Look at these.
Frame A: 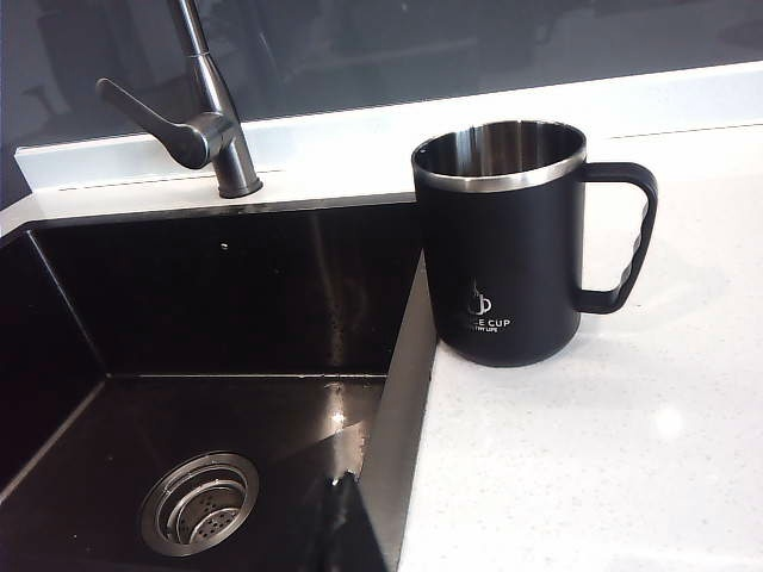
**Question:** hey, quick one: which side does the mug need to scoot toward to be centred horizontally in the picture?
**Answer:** left

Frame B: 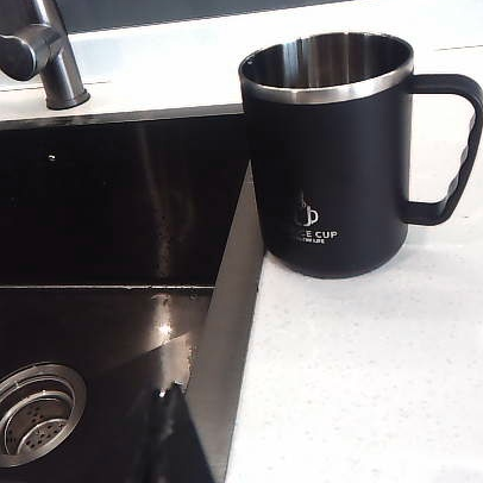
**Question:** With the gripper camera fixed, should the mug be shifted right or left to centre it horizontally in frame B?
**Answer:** left

